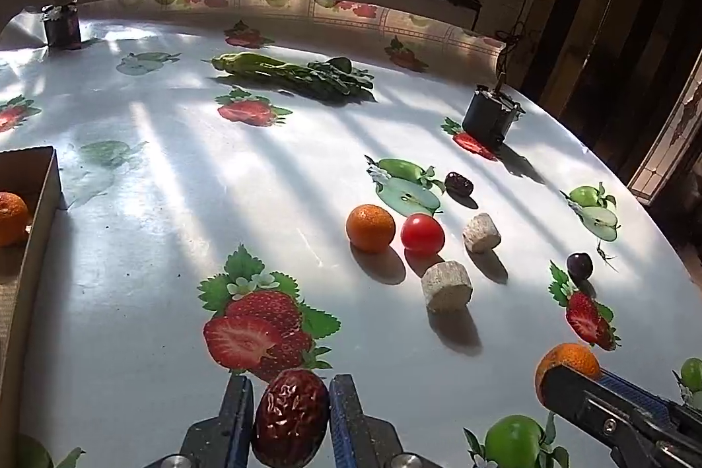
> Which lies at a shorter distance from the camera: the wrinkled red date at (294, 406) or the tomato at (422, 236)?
the wrinkled red date
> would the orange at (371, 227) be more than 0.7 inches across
yes
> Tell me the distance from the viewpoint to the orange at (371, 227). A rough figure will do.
about 0.26 metres
